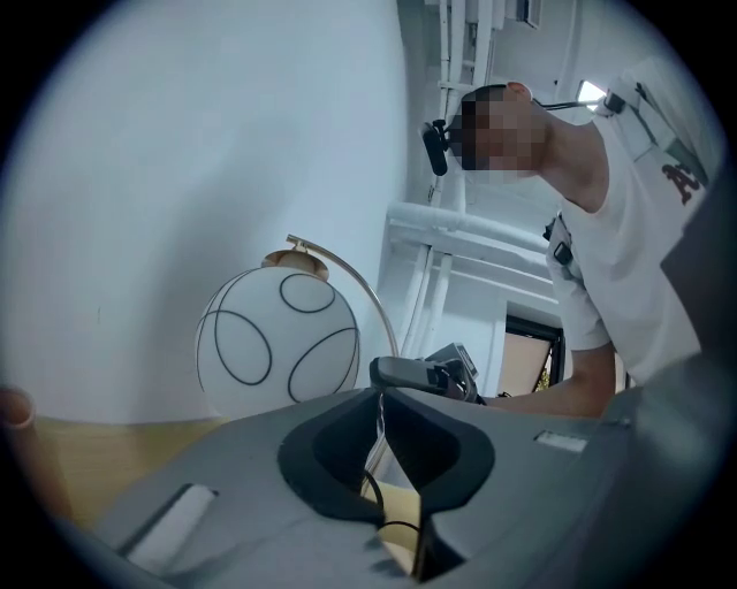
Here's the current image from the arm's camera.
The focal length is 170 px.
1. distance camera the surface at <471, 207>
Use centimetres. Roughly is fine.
159 centimetres from the camera.
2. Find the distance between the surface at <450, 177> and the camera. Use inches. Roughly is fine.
The depth is 57 inches.
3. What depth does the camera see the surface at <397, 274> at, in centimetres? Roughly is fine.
Estimated at 157 centimetres.
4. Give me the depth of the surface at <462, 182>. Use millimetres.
I'd estimate 1298 millimetres.
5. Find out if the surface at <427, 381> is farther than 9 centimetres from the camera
Yes
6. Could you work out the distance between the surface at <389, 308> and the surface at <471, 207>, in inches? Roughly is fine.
The distance is about 55 inches.
